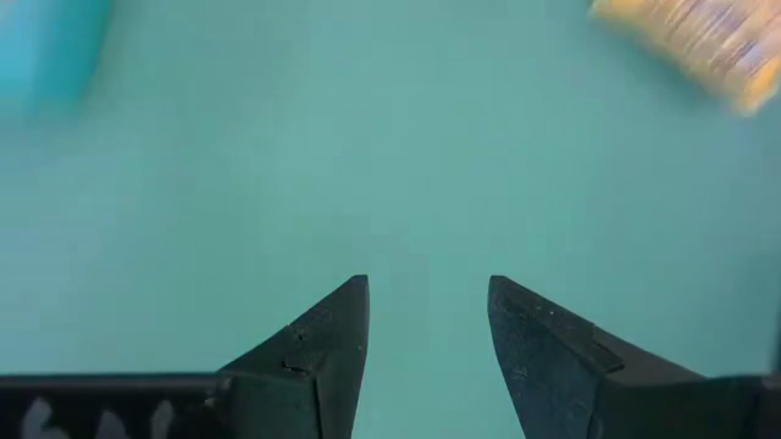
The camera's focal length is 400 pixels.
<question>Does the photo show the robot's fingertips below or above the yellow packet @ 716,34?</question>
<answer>Below</answer>
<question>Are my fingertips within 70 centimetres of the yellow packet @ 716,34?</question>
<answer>Yes</answer>
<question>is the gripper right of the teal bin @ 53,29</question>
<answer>Yes</answer>
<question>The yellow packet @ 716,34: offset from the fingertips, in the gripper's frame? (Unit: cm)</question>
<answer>20.8 centimetres to the right; 8.5 centimetres up; 19.8 centimetres forward</answer>
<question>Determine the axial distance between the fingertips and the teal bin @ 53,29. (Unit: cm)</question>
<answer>9.2 centimetres</answer>
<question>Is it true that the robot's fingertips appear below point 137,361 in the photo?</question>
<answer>No</answer>
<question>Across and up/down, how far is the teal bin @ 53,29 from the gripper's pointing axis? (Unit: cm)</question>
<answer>15.9 centimetres to the left; 7.6 centimetres up</answer>
